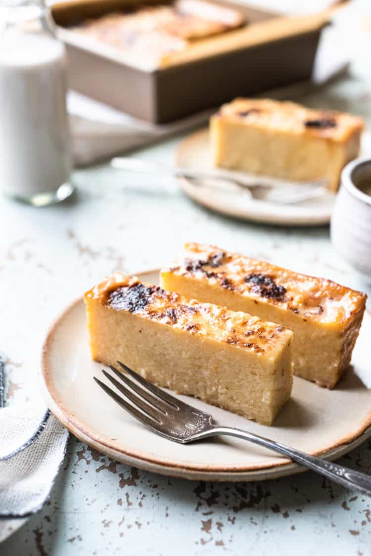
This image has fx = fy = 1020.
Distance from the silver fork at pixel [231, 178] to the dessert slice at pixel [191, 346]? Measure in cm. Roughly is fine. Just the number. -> 24
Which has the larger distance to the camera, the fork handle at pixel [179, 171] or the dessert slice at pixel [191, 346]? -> fork handle
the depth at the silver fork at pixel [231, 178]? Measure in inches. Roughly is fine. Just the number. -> 29
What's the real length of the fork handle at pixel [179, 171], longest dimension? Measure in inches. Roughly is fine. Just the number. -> 5
